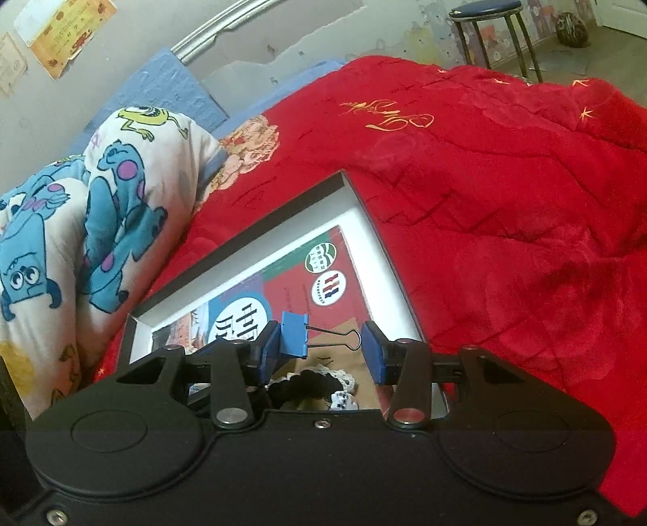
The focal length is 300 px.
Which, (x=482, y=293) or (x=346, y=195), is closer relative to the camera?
(x=482, y=293)

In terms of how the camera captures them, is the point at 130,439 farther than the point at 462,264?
No

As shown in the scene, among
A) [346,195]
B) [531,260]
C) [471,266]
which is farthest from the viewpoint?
[346,195]

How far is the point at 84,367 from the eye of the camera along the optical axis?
36.3 centimetres

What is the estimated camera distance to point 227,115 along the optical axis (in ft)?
3.39

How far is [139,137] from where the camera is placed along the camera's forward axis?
405 mm

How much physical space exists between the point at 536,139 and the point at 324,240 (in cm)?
21.1

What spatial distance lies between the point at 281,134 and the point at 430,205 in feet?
1.20

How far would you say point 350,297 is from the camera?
0.696ft

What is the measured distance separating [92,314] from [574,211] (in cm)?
60.1

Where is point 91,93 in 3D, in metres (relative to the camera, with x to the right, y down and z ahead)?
(-0.902, -0.629, 0.789)

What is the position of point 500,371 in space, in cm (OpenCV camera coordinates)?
(5.1, 3.3, 7.1)

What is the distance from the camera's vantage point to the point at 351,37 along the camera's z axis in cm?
97.0

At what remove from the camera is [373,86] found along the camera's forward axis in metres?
0.45

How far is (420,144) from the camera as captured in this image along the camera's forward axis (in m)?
0.27

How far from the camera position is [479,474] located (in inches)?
1.39

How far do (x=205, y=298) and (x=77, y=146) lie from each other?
3.758 ft

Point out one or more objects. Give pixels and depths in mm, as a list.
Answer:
- blue binder clip (294, 335): 140 mm
